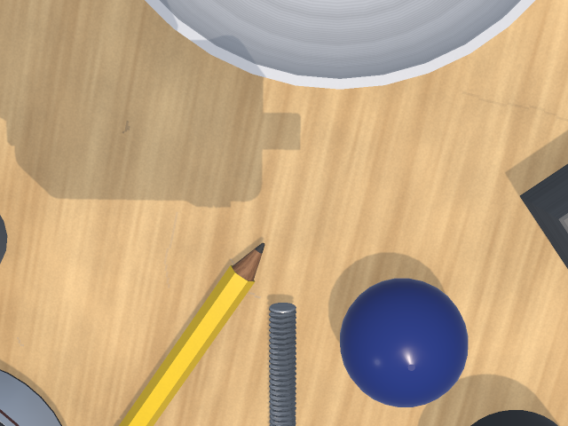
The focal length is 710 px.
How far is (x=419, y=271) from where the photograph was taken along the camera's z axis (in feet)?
0.83

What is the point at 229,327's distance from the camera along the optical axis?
0.26 metres

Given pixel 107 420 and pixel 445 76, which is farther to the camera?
pixel 107 420

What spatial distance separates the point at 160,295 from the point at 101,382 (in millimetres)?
41

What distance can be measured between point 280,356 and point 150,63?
0.11 metres

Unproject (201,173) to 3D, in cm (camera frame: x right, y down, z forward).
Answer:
(-2.9, -1.4, 25.1)

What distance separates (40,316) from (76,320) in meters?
0.01

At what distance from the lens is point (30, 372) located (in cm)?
26.9

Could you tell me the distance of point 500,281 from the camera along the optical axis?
0.25 meters

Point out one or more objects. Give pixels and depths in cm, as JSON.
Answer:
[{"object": "ball", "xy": [404, 343], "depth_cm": 21.6}, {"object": "pencil", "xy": [194, 341], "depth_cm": 25.3}, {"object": "bolt", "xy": [282, 364], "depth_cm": 25.1}]

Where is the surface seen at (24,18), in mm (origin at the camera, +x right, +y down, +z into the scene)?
(-88, -66, 244)

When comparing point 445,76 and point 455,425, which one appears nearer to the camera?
point 445,76

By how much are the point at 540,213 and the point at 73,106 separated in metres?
0.16

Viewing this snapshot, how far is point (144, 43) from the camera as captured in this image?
0.24m

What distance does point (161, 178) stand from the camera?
0.25 meters

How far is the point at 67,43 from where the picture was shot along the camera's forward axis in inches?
9.65

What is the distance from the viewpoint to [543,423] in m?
0.25
